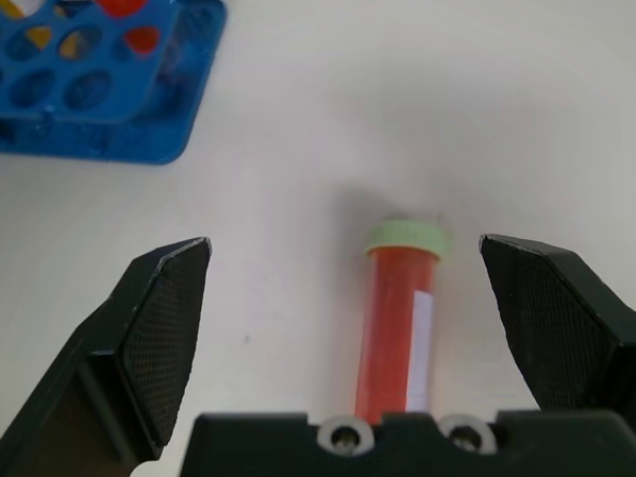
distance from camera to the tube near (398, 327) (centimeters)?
17.2 centimeters
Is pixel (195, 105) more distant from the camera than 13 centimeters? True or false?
true
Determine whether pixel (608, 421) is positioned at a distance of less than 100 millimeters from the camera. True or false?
true
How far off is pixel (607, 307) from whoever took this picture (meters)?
0.067 meters
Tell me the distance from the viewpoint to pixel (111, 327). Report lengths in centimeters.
6.3 centimeters
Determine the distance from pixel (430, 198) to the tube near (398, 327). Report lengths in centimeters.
7.2 centimeters
